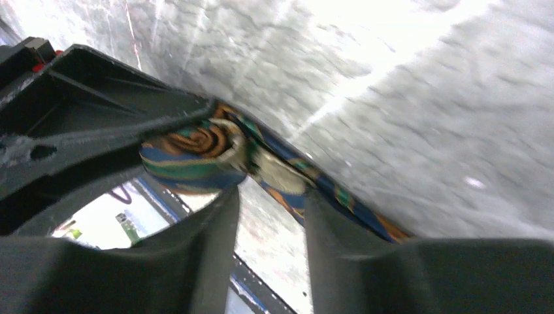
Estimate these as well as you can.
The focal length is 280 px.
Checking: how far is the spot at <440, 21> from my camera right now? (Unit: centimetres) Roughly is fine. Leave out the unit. 8
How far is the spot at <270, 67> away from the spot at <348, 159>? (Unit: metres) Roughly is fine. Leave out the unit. 0.05
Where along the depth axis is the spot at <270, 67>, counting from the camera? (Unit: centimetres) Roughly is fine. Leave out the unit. 13
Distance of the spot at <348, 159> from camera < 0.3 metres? Yes
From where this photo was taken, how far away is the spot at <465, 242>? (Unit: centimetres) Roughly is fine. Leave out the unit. 3
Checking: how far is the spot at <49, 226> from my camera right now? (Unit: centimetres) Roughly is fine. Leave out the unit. 14
